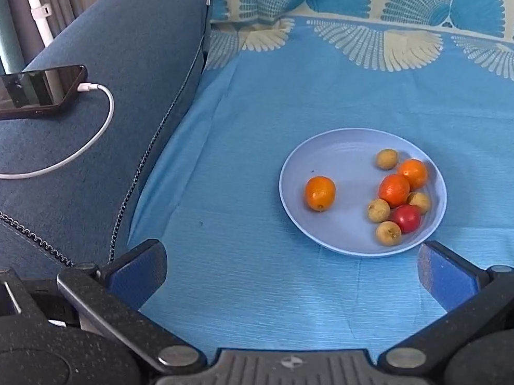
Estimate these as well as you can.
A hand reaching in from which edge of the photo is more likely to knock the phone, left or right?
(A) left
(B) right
A
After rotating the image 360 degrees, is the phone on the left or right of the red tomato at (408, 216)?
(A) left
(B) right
A
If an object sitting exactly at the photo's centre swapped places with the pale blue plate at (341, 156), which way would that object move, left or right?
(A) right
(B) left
A
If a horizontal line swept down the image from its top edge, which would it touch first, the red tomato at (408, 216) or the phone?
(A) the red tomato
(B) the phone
B
